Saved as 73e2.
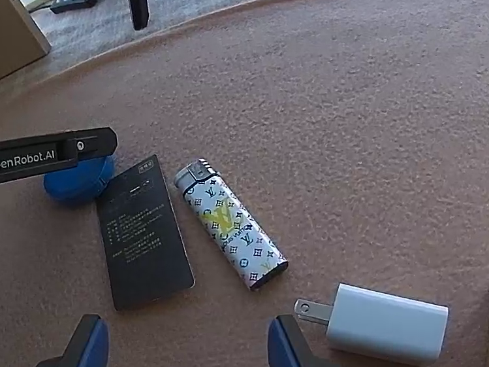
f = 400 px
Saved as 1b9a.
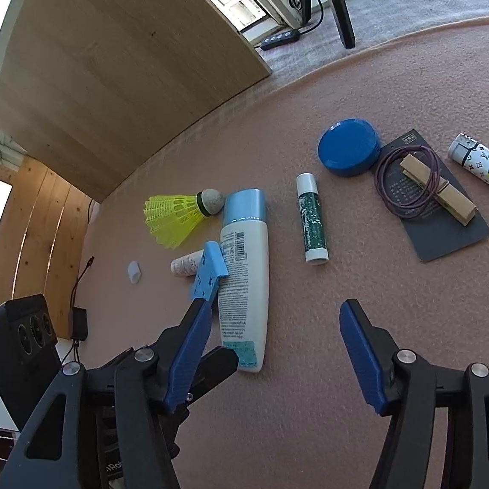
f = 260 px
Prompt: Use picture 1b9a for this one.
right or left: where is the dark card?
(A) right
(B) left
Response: (A)

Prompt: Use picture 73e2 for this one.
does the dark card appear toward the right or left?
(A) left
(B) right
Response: (A)

